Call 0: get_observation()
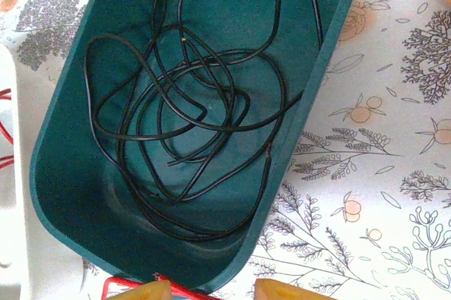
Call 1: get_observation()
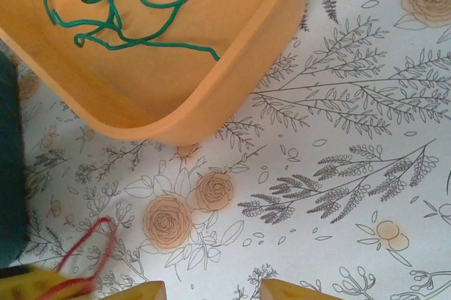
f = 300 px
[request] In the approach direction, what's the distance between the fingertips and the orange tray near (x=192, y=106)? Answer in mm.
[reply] Around 71 millimeters.
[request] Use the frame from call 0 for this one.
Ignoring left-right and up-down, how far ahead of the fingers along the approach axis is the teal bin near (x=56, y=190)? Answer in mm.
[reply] Around 118 millimeters.
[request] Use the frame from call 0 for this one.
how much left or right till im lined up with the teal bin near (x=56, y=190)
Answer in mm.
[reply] 109 millimeters to the left.
